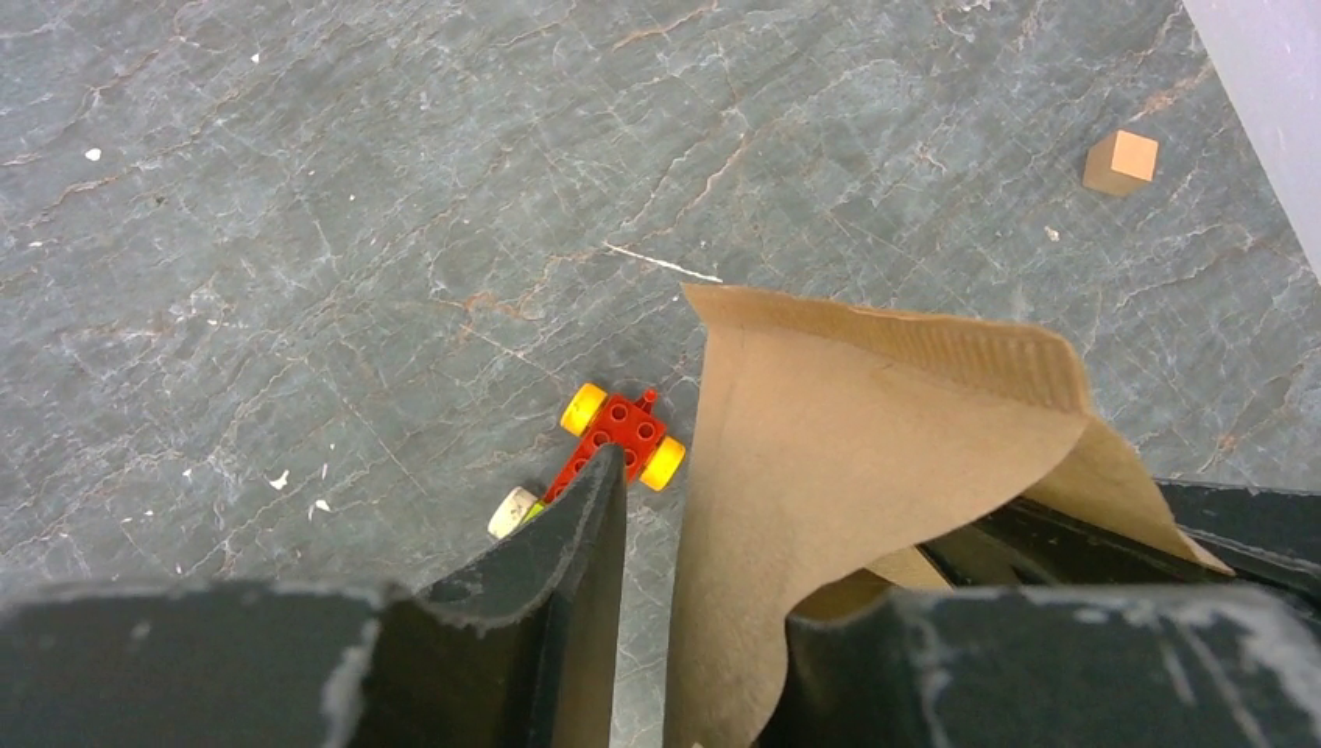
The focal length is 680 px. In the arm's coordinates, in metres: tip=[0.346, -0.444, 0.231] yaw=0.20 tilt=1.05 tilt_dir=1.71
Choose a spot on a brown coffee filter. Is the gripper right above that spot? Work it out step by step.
Brown coffee filter: pixel (873, 452)
Where the gripper would land: (630, 475)
Offset right in the image ≈ 0.028 m
Offset up in the image ≈ -0.002 m
Image right, in the arm's axes = (cos(yaw), sin(yaw)) = (cos(0.20), sin(0.20)) = (0.980, 0.199)
Image up, in the arm's axes = (-sin(yaw), cos(yaw)) = (-0.199, 0.980)
Move = offset right * image right + offset up * image up = 0.028 * (0.980, 0.199) + (-0.002) * (-0.199, 0.980) = (0.028, 0.004) m
Goal = tip + move = (0.346, -0.444) + (0.028, 0.004) = (0.374, -0.440) m
Length of the move = sqrt(0.028^2 + 0.004^2) = 0.028 m
Lined up (within 0.02 m)? 0.028 >= 0.02, so no
